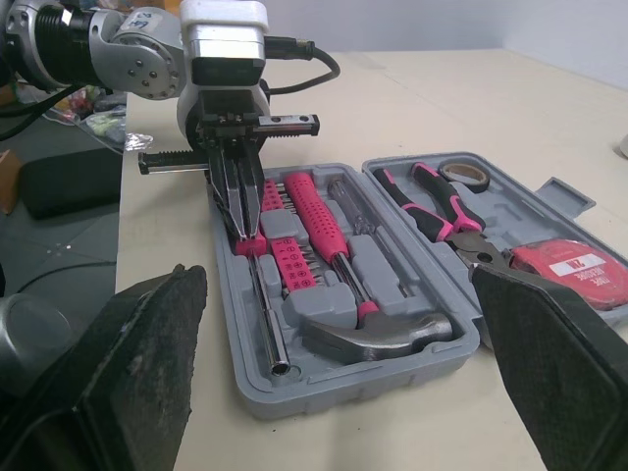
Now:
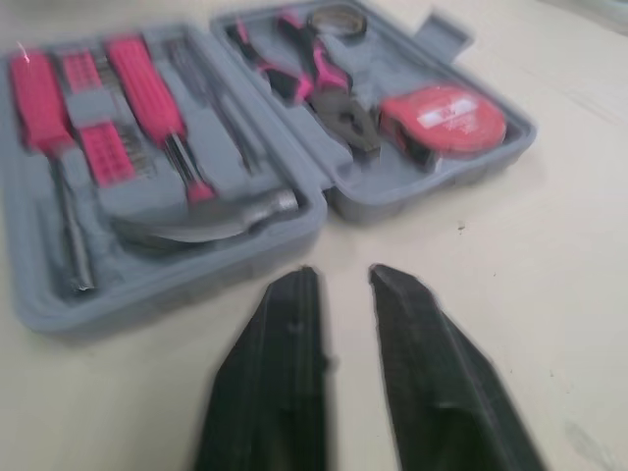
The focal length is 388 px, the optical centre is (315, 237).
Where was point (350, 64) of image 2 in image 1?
[480, 210]
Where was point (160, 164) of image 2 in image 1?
[328, 275]
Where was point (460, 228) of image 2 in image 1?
hidden
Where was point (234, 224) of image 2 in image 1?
[402, 337]
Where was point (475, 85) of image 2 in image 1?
[599, 242]
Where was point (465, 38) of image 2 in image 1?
[588, 201]
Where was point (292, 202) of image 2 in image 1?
[447, 325]
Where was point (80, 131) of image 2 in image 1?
[271, 242]
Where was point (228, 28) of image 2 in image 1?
[374, 170]
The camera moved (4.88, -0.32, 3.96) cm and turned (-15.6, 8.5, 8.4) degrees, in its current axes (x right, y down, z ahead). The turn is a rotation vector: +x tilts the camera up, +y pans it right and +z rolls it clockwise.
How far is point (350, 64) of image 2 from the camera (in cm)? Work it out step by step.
Same point in image 1: (480, 210)
Lens distortion: small
Without the rotation = (480, 210) rotated by (15.6, -8.5, -8.4) degrees = (410, 83)
Disparity in x = 410 - 350 = 60 px
Pixels from centre = 410 - 315 = 95 px
Depth = (focal length × move right - pixels from centre × move ahead) / disparity = (388 × 4.88 - 95 × 3.96) / 60 = (1893.44 - 376.2) / 60 = 1517.24 / 60 = 25.3 cm
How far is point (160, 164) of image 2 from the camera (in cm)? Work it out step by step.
Same point in image 1: (328, 275)
Lens distortion: small
Without the rotation = (328, 275) rotated by (15.6, -8.5, -8.4) degrees = (268, 171)
Disparity in x = 268 - 160 = 108 px
Pixels from centre = 268 - 315 = -47 px
Depth = (focal length × move right - pixels from centre × move ahead) / disparity = (388 × 4.88 - (-47) × 3.96) / 108 = (1893.44 - (-186.12)) / 108 = 2079.56 / 108 = 19.3 cm
